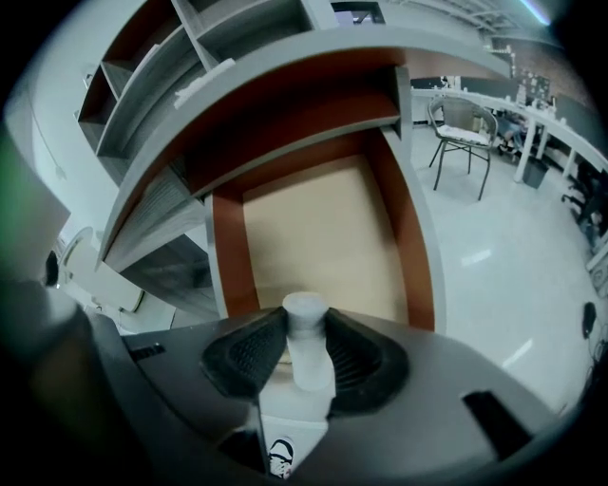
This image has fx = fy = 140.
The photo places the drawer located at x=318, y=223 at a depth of 6.3 in.
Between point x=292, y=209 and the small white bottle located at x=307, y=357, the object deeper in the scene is point x=292, y=209.
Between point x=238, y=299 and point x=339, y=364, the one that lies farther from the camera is point x=238, y=299.
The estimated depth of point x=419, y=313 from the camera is 4.3 in.
